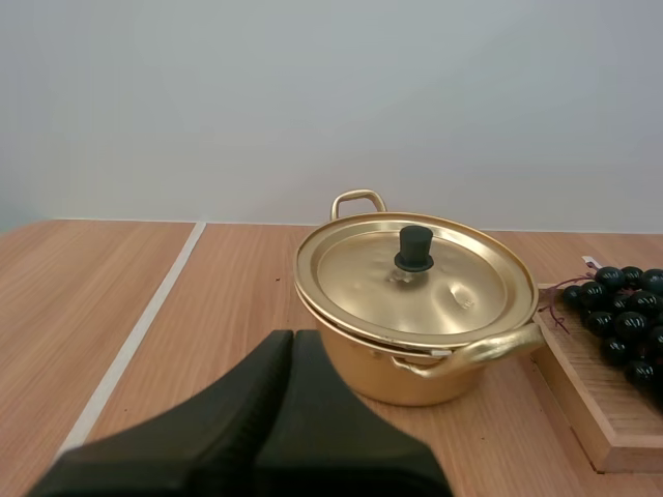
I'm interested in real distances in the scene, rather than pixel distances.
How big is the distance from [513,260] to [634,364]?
10.2 centimetres

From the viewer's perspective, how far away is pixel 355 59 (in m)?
0.40

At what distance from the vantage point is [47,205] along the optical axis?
18.86 inches

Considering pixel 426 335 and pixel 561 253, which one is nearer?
pixel 426 335

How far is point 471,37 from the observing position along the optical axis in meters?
0.39

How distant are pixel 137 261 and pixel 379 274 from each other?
10.76 inches

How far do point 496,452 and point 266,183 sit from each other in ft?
1.15

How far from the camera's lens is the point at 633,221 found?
50.0 cm

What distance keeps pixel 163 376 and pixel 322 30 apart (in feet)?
1.10

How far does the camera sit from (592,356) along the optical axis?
0.997 feet

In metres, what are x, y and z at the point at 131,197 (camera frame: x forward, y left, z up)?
(0.475, 0.246, 0.060)

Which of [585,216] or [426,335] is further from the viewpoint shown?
[585,216]

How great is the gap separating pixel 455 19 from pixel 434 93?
0.07 meters

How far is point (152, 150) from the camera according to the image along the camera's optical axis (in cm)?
44.7

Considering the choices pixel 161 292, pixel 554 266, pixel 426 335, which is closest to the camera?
pixel 426 335

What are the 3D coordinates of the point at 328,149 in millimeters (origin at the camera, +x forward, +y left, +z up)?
(448, 11, 109)

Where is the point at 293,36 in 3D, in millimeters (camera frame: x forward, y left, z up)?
(389, 44, 205)

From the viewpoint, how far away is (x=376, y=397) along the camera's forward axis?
0.27 metres

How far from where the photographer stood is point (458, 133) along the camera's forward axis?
440mm

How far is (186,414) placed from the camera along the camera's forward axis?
0.224 ft

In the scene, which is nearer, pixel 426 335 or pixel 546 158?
pixel 426 335

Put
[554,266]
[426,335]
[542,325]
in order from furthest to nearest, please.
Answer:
1. [554,266]
2. [542,325]
3. [426,335]

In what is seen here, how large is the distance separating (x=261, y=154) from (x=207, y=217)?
107 millimetres
